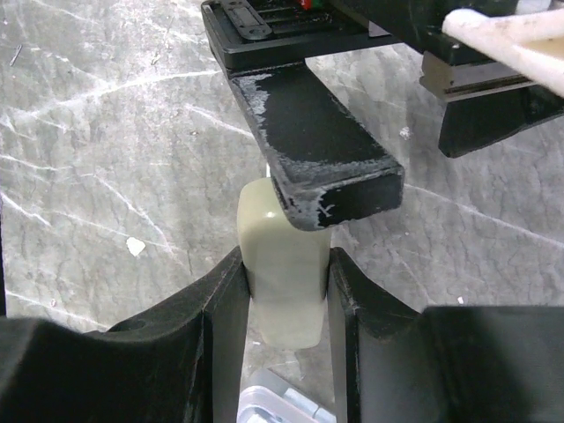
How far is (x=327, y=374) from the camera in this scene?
21.1cm

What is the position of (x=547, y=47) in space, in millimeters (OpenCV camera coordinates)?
(35, -22, 47)

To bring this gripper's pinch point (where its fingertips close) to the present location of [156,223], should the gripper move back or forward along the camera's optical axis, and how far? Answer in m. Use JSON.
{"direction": "forward", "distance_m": 0.064}

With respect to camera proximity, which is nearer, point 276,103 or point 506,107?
point 276,103

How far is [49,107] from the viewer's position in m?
0.214

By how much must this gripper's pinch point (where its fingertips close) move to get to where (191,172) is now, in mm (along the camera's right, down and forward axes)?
(-53, -39, 62)

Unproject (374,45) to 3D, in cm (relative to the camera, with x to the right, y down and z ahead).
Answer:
(2.6, -4.6, 10.3)

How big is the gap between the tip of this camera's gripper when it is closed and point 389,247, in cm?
8.1

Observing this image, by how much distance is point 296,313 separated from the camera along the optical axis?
0.141 metres

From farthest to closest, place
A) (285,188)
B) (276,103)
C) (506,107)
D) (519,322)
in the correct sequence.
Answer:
(506,107), (276,103), (285,188), (519,322)

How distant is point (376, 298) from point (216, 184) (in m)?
0.139

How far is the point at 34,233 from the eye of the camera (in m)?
0.216

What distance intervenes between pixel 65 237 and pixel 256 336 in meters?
0.117

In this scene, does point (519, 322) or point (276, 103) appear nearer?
point (519, 322)

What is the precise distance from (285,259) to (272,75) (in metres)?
0.054

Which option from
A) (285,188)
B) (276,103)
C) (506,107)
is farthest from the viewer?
(506,107)

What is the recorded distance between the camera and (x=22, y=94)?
0.703ft

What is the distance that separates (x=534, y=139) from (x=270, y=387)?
19.9 cm

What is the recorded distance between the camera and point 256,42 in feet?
0.329

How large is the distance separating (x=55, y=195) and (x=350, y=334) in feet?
0.640

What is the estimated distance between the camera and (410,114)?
0.206 meters

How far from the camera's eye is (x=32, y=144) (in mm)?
215

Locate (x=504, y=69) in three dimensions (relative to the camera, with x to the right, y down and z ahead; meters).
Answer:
(0.040, -0.025, 0.065)

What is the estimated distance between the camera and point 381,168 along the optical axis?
6.5cm

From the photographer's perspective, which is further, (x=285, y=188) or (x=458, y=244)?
(x=458, y=244)

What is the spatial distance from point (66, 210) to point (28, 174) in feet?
0.093

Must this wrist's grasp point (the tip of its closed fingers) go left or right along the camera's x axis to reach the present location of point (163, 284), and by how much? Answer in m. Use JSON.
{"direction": "left", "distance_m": 0.068}
